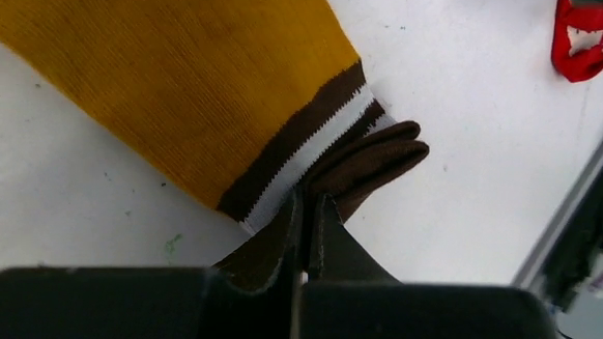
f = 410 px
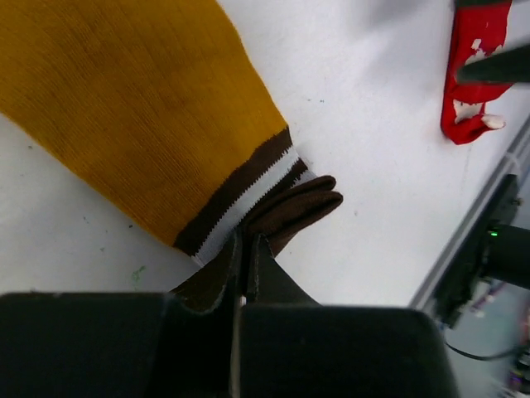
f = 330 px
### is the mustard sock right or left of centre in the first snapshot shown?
left

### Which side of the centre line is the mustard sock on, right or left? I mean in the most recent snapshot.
left

